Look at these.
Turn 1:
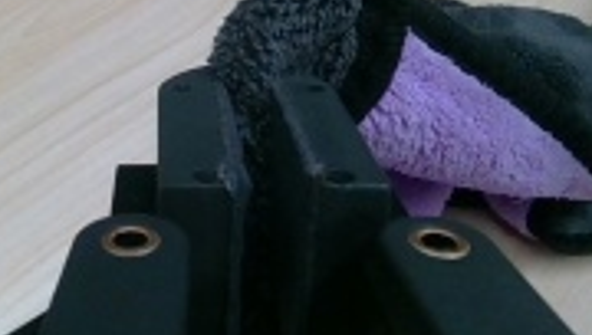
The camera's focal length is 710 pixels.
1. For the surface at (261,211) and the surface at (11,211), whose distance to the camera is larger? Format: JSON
{"result": "surface at (11,211)"}
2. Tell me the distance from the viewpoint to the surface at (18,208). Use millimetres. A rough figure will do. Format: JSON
{"result_mm": 257}
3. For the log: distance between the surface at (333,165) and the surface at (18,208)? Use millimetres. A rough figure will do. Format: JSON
{"result_mm": 206}
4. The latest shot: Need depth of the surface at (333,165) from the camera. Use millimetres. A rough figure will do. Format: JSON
{"result_mm": 82}
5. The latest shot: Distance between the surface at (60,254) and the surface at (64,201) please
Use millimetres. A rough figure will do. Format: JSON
{"result_mm": 23}
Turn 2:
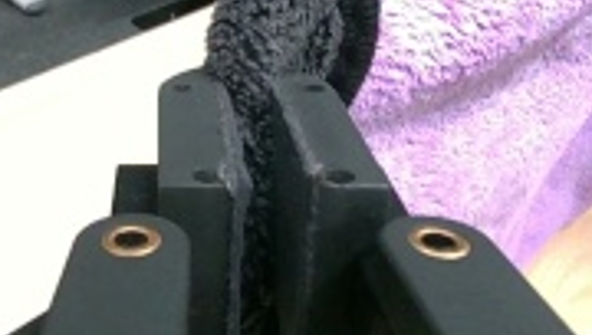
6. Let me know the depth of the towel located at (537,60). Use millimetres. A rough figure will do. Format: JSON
{"result_mm": 187}
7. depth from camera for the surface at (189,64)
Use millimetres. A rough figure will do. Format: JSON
{"result_mm": 527}
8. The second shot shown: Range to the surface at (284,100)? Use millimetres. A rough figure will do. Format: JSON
{"result_mm": 97}
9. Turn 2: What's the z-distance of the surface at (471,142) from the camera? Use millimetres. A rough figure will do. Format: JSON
{"result_mm": 181}
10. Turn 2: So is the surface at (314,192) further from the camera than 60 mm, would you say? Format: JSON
{"result": true}
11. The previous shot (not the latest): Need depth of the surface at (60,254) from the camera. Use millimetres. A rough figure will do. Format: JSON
{"result_mm": 249}
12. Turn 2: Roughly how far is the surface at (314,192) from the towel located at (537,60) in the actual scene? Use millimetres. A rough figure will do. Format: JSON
{"result_mm": 125}
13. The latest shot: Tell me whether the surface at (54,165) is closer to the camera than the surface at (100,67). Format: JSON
{"result": true}
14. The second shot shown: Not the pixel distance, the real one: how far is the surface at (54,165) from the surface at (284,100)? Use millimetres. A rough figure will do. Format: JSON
{"result_mm": 345}
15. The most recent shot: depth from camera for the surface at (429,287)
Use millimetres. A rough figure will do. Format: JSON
{"result_mm": 70}
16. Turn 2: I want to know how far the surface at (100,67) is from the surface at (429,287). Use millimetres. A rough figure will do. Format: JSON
{"result_mm": 469}
